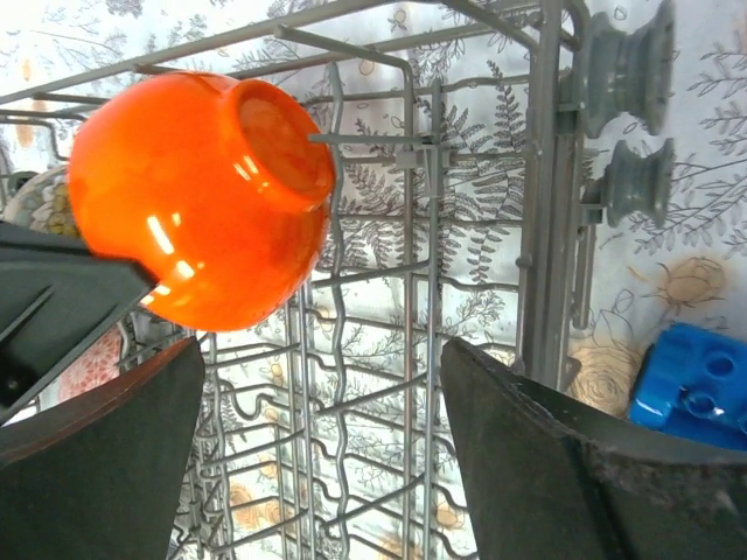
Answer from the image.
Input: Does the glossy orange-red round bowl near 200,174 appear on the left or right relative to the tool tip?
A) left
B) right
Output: A) left
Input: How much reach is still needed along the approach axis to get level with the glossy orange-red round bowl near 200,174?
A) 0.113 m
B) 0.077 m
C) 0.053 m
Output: C) 0.053 m
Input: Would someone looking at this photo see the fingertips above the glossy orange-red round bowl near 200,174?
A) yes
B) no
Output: B) no
